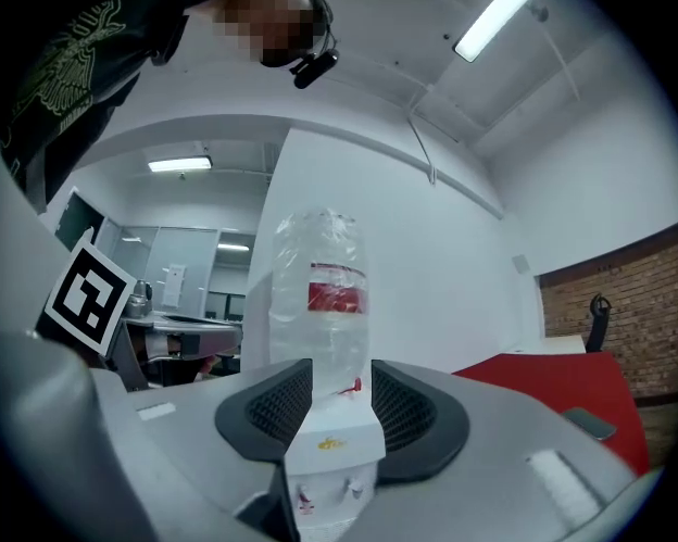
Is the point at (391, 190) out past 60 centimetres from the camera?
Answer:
Yes.
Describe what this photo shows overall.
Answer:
A gripper with two black textured jaws is in front of a white object with a clear plastic bottle with a red label above it. A person in a dark top with a gold design leans in at the upper left, wearing something on their head. Behind are white walls, ceiling lights, a desk area and a brick-patterned wall section.
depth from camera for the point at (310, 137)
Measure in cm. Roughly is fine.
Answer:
About 73 centimetres.
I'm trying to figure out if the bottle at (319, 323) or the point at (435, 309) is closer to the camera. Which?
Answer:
The bottle at (319, 323).
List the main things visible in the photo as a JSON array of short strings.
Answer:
["clear plastic bottle", "white object below the bottle", "black gripper jaws", "black and white square marker", "person in a dark top", "red surface", "ceiling lights", "desk", "brick-patterned wall"]
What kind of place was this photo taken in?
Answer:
An indoor office or lab-like room
